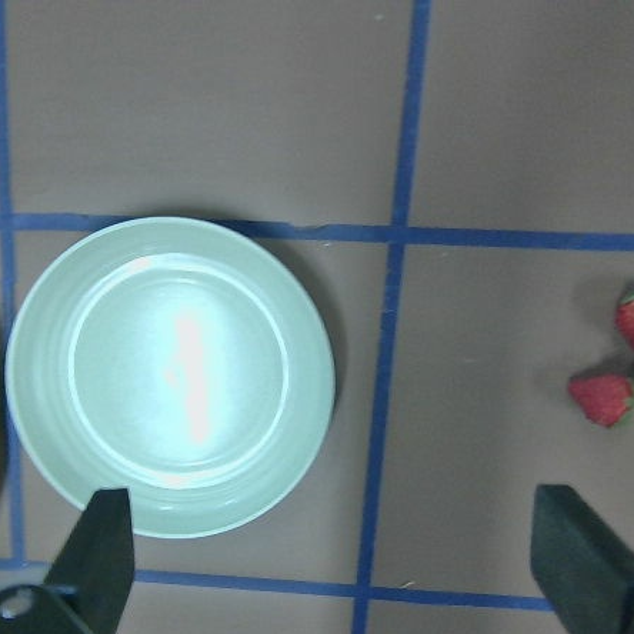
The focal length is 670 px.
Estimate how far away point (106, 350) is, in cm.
41.4
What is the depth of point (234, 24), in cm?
37.2
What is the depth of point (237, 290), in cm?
39.7
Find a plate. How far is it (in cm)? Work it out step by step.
Location: (172, 370)
Opposite edges: (18, 312), (321, 439)
Span in pixels = sqrt((321 - 18)^2 + (439 - 312)^2) = 329 px
Physical span: about 19.5 cm
Depth = focal length * physical span / span in pixels = 670 * 19.5 / 329 = 39.7 cm
